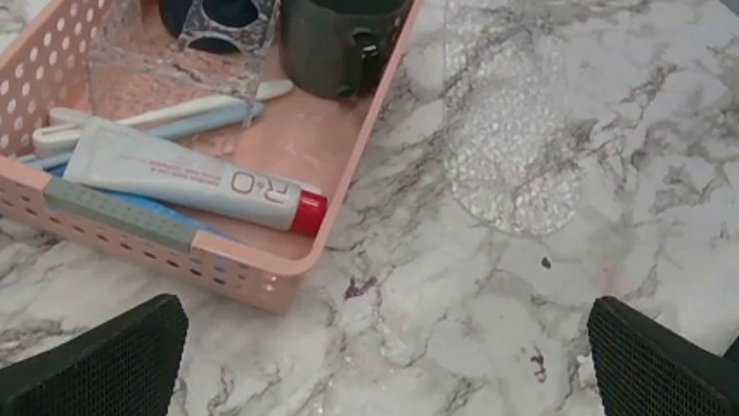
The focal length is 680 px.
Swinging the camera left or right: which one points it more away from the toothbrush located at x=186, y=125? right
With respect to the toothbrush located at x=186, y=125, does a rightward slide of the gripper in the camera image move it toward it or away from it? away from it
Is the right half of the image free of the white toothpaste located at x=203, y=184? yes
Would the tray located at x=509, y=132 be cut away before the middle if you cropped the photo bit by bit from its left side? no
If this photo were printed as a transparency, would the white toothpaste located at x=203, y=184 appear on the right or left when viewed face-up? left
